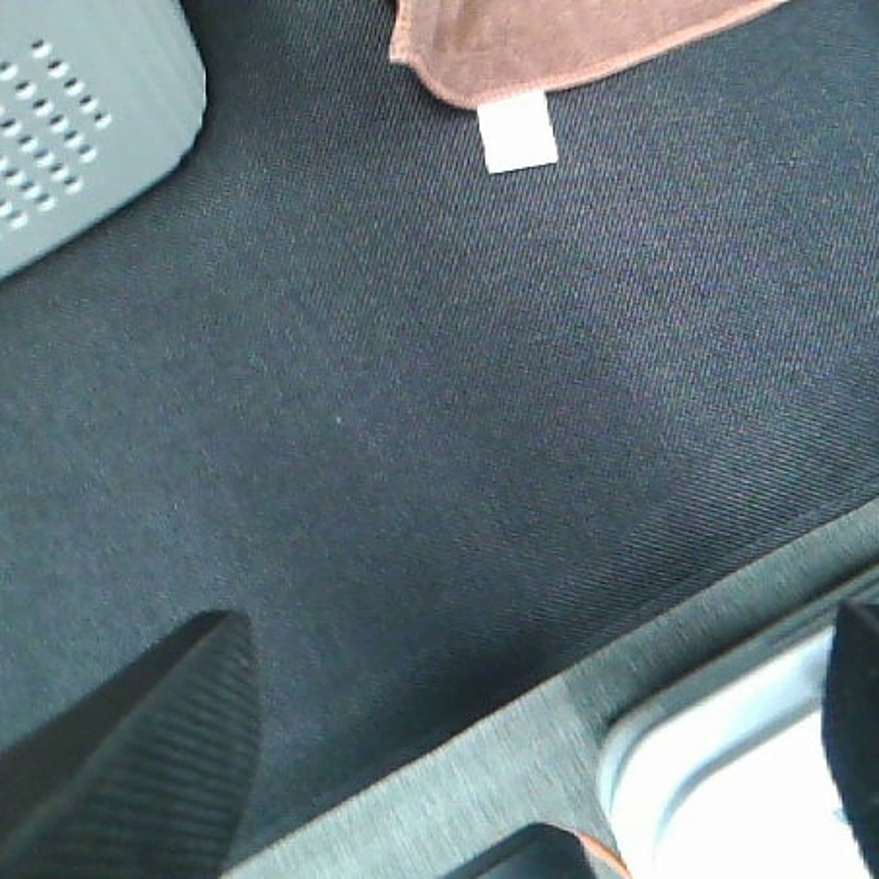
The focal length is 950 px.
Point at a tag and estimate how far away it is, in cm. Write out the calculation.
Pixel: (519, 132)
Edge pixels: (509, 97), (524, 169)
Size in pixels = √((524 - 509)² + (169 - 97)²) = 74 px
Real size ≈ 2.8 cm
Distance from the camera = focal length · real size / size in pixels = 950 · 2.8 / 74 = 35.9 cm
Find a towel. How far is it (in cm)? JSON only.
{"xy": [544, 39], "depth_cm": 36.3}
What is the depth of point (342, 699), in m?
0.32
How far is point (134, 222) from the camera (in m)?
0.35
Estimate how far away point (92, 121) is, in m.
0.29
